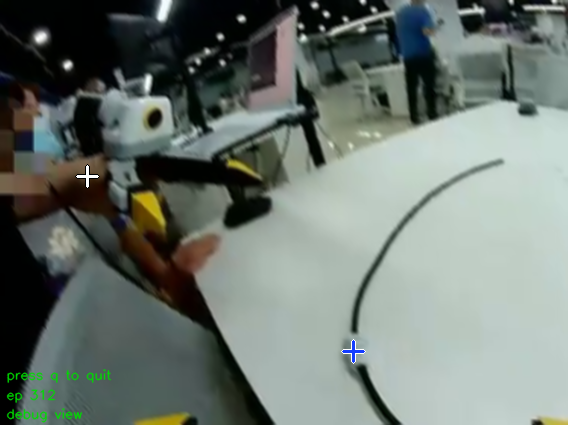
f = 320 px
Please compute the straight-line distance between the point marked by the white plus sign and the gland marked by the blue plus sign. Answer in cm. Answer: 34.5 centimetres or so.
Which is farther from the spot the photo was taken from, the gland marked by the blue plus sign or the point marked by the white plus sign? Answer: The point marked by the white plus sign sits farther back.
